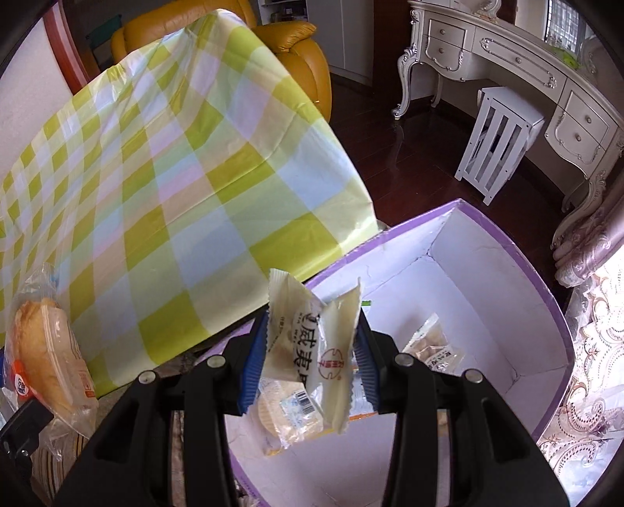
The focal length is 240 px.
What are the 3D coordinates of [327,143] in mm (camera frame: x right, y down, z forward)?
(13, -92, 180)

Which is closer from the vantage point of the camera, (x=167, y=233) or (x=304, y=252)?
(x=304, y=252)

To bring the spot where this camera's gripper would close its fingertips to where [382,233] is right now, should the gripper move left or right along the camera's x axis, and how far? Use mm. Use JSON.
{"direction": "right", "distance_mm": 59}

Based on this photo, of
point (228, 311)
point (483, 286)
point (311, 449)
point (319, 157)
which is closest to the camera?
point (228, 311)

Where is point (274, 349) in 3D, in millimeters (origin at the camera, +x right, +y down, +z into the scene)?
(-17, 44, 109)

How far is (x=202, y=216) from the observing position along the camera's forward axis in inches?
7.66

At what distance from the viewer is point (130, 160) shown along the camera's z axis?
0.869ft

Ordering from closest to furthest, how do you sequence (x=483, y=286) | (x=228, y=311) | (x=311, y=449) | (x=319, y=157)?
(x=228, y=311)
(x=319, y=157)
(x=311, y=449)
(x=483, y=286)

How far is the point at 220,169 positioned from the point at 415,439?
25.2 centimetres

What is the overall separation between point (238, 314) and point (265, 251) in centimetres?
4.9

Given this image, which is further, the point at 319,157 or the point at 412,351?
the point at 412,351

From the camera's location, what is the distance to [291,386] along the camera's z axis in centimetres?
20.9

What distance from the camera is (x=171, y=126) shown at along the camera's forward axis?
271 mm

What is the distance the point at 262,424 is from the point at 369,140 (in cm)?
128.7

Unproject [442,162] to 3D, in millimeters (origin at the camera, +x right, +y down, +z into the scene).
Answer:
(681, -489, 1040)

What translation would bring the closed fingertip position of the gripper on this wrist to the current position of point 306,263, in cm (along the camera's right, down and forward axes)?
(-0.4, -3.2, 4.0)

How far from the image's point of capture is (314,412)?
0.650 ft

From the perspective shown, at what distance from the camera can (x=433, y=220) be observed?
0.709ft

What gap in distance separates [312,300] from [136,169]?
12.36 inches

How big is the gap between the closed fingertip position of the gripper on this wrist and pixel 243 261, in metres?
0.073

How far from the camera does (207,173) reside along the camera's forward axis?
0.221 meters

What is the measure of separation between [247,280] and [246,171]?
11.1cm

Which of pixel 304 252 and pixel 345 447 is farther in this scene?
pixel 345 447

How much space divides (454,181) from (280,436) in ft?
3.941

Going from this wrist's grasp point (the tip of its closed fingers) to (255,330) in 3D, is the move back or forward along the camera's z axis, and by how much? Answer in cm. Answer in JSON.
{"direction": "back", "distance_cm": 3.0}

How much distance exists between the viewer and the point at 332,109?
133.3 cm

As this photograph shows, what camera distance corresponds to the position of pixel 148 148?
26.5 cm
